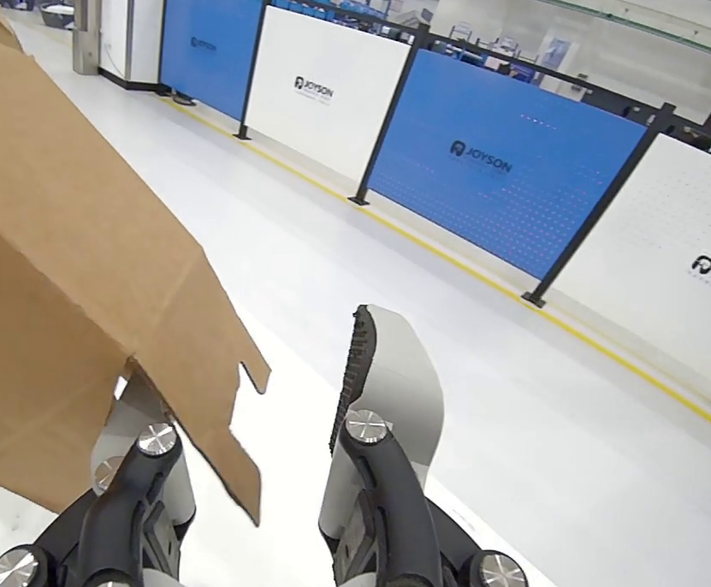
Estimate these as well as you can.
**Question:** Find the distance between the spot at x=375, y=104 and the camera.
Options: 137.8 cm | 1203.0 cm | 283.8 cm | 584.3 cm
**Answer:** 283.8 cm

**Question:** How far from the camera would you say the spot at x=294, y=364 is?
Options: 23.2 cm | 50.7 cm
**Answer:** 50.7 cm

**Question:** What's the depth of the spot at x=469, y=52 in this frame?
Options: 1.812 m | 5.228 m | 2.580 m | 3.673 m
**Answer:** 2.580 m

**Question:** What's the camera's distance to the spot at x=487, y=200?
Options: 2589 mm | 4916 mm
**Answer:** 2589 mm

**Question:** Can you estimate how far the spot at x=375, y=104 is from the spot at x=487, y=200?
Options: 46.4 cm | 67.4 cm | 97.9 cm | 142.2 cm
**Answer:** 97.9 cm

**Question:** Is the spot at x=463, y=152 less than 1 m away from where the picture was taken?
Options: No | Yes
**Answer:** No

